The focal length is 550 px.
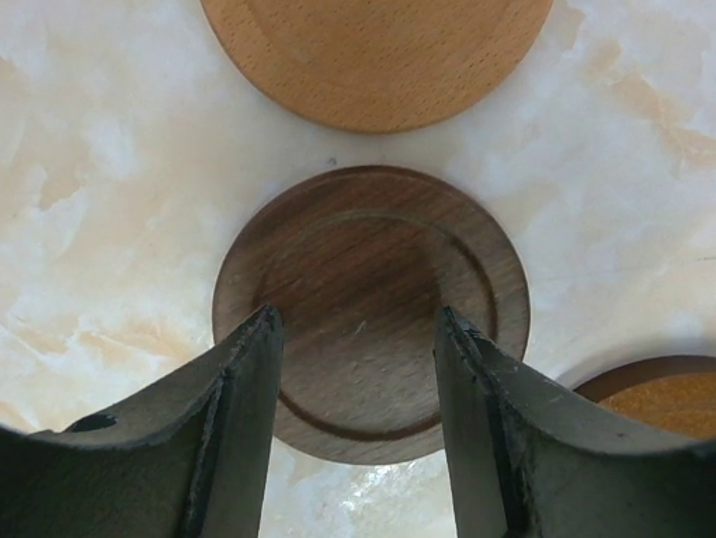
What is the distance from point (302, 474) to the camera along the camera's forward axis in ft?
0.58

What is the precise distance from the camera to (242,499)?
3.98 inches

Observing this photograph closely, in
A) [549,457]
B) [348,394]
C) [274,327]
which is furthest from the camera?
[348,394]

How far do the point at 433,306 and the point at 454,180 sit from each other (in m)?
0.04

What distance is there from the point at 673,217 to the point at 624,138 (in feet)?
0.09

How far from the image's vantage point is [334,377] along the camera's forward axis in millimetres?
163

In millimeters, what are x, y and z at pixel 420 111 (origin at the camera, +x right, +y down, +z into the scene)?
(16, -41, 141)

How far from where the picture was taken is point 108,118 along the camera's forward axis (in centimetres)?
14.4

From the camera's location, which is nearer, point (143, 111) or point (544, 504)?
point (544, 504)

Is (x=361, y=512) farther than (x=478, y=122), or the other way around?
(x=361, y=512)

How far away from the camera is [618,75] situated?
0.473ft

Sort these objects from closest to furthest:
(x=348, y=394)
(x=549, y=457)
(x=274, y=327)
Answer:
(x=549, y=457), (x=274, y=327), (x=348, y=394)

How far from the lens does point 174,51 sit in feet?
0.46

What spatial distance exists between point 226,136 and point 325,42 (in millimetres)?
36

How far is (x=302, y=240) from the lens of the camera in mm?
150

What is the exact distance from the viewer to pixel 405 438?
170mm

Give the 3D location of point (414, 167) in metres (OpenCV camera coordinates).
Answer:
(0.016, -0.028, 0.150)

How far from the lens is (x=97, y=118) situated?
0.473 feet

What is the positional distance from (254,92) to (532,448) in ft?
0.37

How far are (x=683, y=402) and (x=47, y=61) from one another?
0.658 ft

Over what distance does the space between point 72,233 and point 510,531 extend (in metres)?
0.14

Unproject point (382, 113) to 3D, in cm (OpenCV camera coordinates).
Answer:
(0.6, -4.0, 14.0)

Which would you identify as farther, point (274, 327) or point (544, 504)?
point (274, 327)
